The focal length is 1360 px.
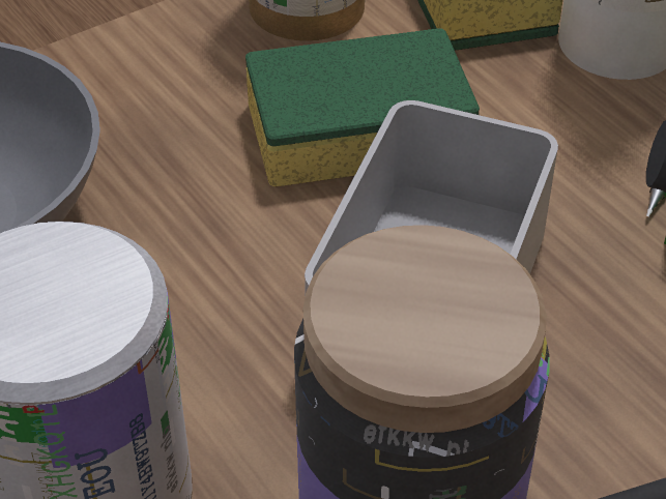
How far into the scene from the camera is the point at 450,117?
0.569 metres

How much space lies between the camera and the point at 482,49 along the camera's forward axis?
680 mm

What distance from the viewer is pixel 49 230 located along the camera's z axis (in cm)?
43.5

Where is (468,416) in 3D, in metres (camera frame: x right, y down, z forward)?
(0.036, 0.044, 0.360)

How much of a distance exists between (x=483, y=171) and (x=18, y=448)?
0.254 metres

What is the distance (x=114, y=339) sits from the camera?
1.323ft

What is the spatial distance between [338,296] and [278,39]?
0.330m

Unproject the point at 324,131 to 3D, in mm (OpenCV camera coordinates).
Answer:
(-4, -51, 590)

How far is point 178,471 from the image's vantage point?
46.2 cm

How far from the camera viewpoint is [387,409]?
1.174 feet

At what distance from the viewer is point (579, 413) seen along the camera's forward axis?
0.521 meters

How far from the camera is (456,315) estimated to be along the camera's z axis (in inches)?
14.72

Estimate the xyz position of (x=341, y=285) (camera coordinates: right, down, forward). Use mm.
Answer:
(2, 10, 382)

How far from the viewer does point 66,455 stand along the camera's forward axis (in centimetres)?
41.1
